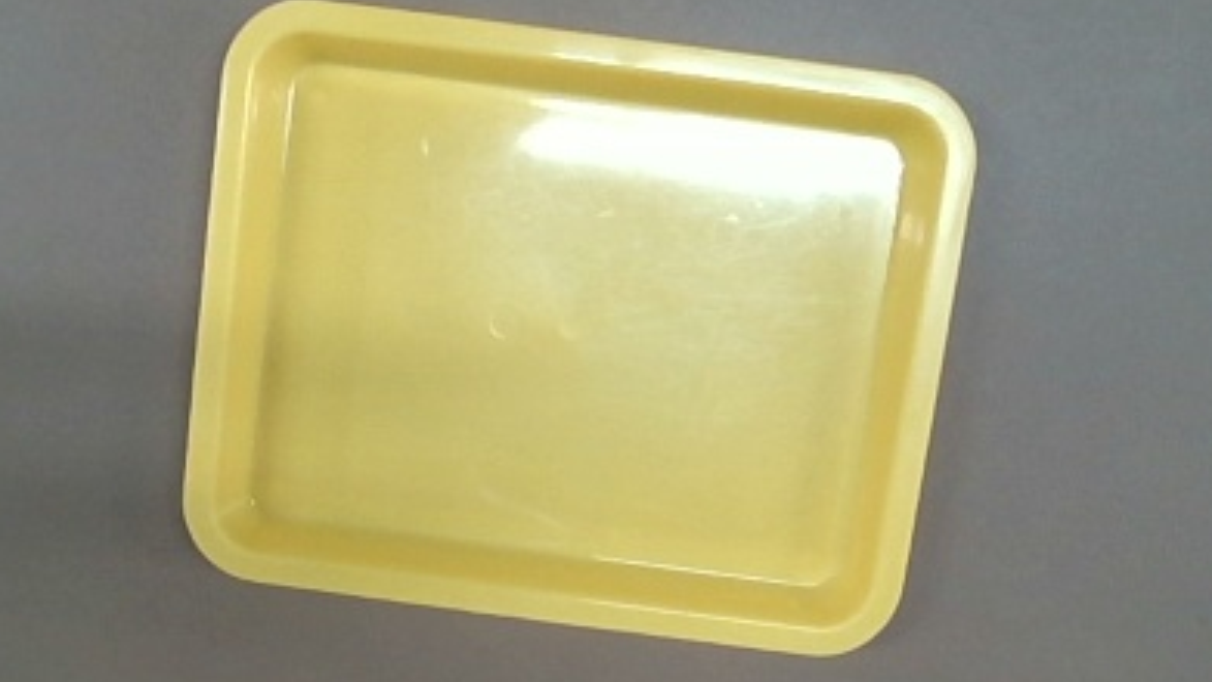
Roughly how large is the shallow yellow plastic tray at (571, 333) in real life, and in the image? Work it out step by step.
Actual span ≈ 32.9 cm
Edges: (207, 280), (938, 375)
Apparent span = √((938 - 207)² + (375 - 280)²) = 737 px
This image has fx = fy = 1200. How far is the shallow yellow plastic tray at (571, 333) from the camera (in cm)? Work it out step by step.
Distance = focal length · actual span / apparent span = 1200 · 32.9 / 737 = 53.6 cm
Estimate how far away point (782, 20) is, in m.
0.54
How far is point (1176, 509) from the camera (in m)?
0.56
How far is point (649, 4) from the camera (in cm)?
54.1
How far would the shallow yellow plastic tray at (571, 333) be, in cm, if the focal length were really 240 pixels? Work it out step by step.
Distance = focal length · actual span / apparent span = 240 · 32.9 / 737 = 10.7 cm
